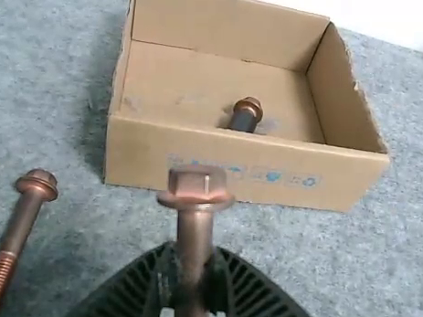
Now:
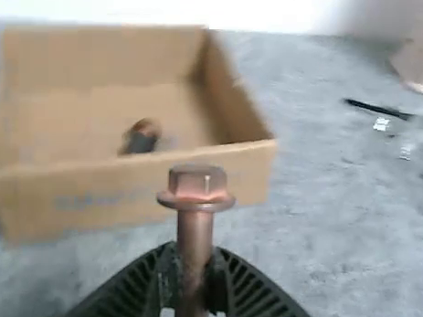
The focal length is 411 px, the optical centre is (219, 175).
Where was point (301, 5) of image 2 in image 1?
out of view
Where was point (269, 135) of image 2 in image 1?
[383, 149]
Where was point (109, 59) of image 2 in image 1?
[228, 28]
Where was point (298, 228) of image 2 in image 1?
[380, 249]
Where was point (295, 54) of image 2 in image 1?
[405, 70]
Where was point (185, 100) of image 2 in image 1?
[289, 89]
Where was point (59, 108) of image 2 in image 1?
[170, 64]
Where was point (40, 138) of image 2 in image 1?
[148, 89]
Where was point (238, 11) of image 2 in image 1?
[358, 11]
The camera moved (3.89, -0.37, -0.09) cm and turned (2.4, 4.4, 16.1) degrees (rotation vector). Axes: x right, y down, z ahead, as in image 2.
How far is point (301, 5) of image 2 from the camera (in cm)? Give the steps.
Same point in image 1: out of view, so can't triangulate
Estimated depth ≈ 44.6 cm
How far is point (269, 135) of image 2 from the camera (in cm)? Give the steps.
Same point in image 1: (383, 149)
Lens distortion: small
Corrected for the turn = (383, 149) rotated by (-2.4, -4.4, -16.1) degrees = (337, 128)
Disparity in x = 337 - 269 = 68 px
Pixels from centre = 337 - 219 = 118 px
Depth = (focal length * move right - pixels from centre * move ahead) / disparity = (411 * 3.89 - 118 * (-0.09)) / 68 = (1598.79 - (-10.62)) / 68 = 1609.41 / 68 = 23.7 cm
